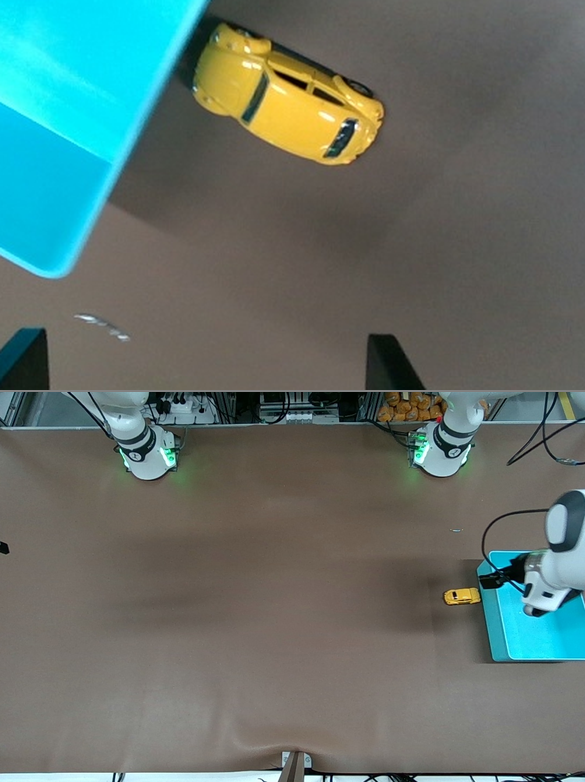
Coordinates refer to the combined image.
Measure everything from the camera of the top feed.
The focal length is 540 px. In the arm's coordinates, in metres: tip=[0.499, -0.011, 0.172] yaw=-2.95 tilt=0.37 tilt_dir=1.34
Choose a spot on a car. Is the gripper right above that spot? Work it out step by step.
Car: pixel (289, 97)
Spot straight below the gripper: (270, 138)
Gap right in the image ≈ 0.014 m
Gap up in the image ≈ 0.038 m
Image right, in the arm's axes = (cos(yaw), sin(yaw)) = (cos(-2.95), sin(-2.95)) = (-0.982, -0.190)
Image up, in the arm's axes = (-sin(yaw), cos(yaw)) = (0.190, -0.982)
Move = gap right × image right + gap up × image up = 0.014 × (-0.982, -0.190) + 0.038 × (0.190, -0.982) = (-0.007, -0.040) m
Target = tip + move = (0.499, -0.011) + (-0.007, -0.040) = (0.492, -0.051) m
Distance to move = √((-0.007)² + (-0.040)²) = 0.041 m
Lined up (within 0.02 m)? 0.041 ≥ 0.02, so no
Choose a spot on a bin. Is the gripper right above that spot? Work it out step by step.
Bin: pixel (0, 0)
Spot straight below the gripper: (270, 138)
Gap right in the image ≈ -0.156 m
Gap up in the image ≈ 0.082 m
Image right, in the arm's axes = (cos(yaw), sin(yaw)) = (cos(-2.95), sin(-2.95)) = (-0.982, -0.190)
Image up, in the arm's axes = (-sin(yaw), cos(yaw)) = (0.190, -0.982)
Move = gap right × image right + gap up × image up = -0.156 × (-0.982, -0.190) + 0.082 × (0.190, -0.982) = (0.169, -0.051) m
Target = tip + move = (0.499, -0.011) + (0.169, -0.051) = (0.668, -0.062) m
Distance to move = √(0.169² + (-0.051)²) = 0.177 m
Lined up (within 0.02 m)? 0.177 ≥ 0.02, so no
